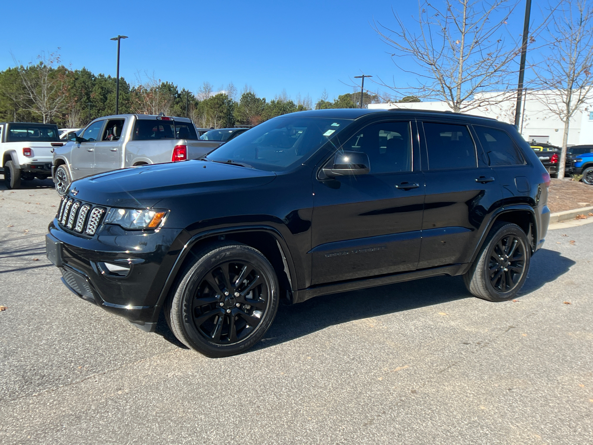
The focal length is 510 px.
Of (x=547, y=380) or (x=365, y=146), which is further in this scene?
(x=365, y=146)

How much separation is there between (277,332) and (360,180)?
1.41 metres

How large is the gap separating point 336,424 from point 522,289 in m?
3.77

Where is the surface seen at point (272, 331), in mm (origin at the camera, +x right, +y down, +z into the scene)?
(-193, 896, 4191)

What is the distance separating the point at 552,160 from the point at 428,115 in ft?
60.3

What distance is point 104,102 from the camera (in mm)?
66250

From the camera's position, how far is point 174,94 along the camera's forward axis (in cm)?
6575

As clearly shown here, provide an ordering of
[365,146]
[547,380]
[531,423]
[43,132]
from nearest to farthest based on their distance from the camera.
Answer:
1. [531,423]
2. [547,380]
3. [365,146]
4. [43,132]

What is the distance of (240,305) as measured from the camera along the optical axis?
12.1 ft

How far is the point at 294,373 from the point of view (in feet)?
11.4

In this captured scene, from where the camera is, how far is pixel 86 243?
3441mm

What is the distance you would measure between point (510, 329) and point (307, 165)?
233 centimetres

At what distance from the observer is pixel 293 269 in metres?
3.84

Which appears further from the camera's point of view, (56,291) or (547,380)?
(56,291)

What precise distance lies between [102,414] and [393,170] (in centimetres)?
291

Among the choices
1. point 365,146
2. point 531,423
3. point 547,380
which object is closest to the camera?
point 531,423

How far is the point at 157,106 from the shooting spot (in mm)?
46469

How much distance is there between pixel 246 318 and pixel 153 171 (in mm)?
1349

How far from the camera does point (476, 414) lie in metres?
3.03

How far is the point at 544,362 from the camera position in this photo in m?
3.82

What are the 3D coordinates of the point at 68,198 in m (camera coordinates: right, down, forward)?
(-1.76, -0.18, 3.94)

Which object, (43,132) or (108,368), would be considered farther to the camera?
(43,132)

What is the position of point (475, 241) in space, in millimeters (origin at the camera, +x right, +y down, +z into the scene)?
(1707, 182, 4875)
